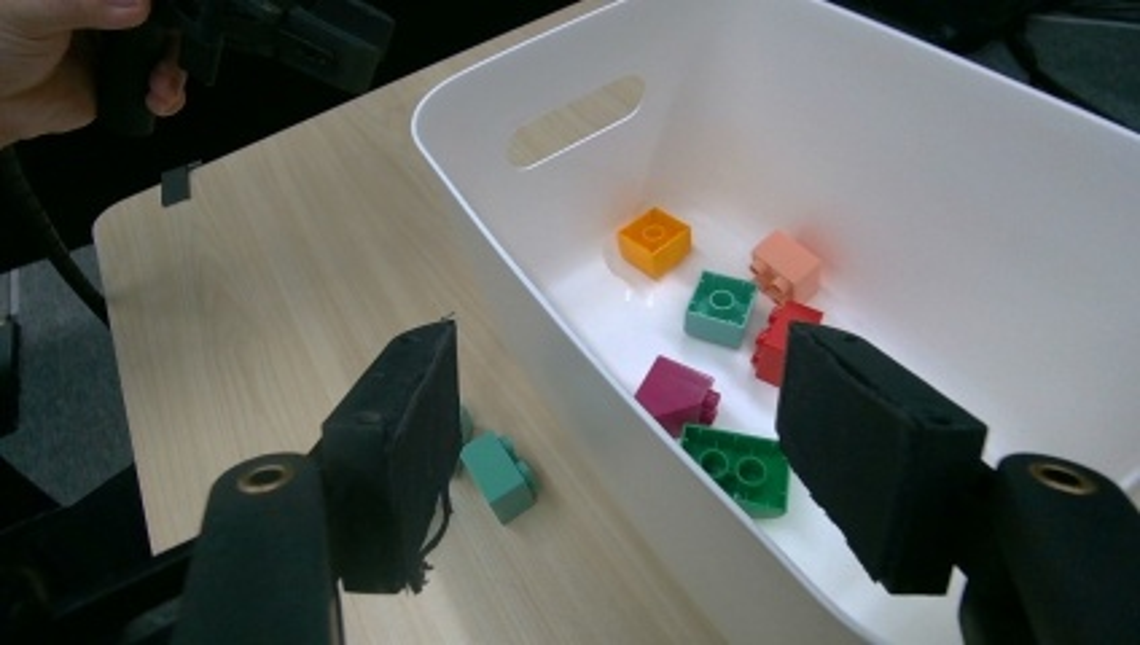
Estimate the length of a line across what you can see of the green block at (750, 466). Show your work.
Physical size ≈ 4.4 cm
Edge pixels: (711, 427), (787, 503)
Size in pixels = √((787 − 711)² + (503 − 427)²) = 107 px
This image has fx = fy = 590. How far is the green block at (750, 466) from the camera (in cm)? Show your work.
Depth = focal length × physical size / size in pixels = 590 × 4.4 / 107 = 24.3 cm
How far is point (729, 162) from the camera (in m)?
0.33
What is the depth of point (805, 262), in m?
0.31
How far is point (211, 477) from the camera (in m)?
0.31
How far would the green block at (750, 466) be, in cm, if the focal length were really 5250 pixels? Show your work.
Depth = focal length × physical size / size in pixels = 5250 × 4.4 / 107 = 215.9 cm
